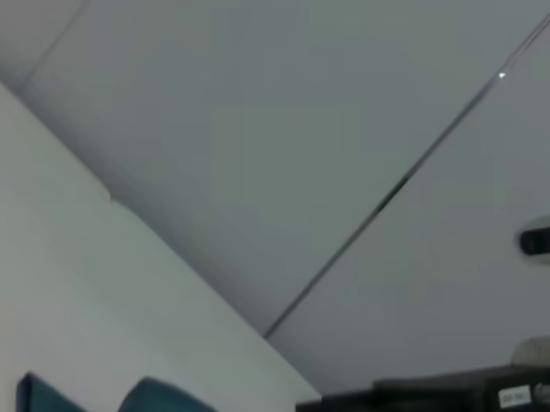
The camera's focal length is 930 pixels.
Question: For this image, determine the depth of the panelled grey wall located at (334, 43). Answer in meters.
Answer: 0.908 meters.

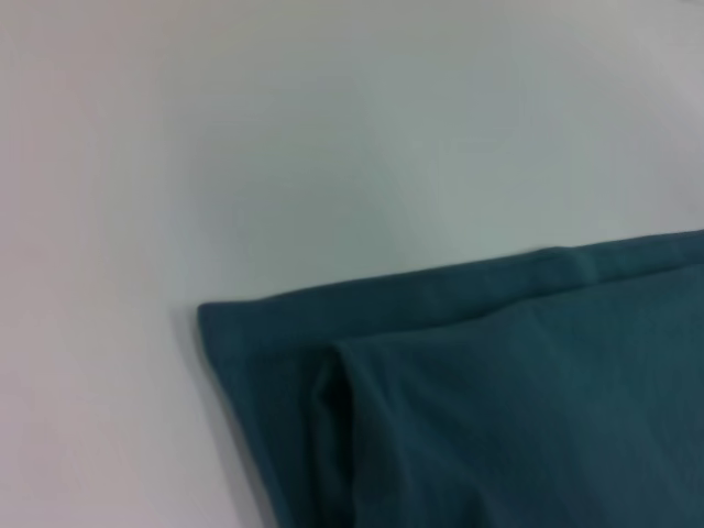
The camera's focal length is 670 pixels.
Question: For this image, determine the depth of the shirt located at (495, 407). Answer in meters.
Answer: 0.250 meters.

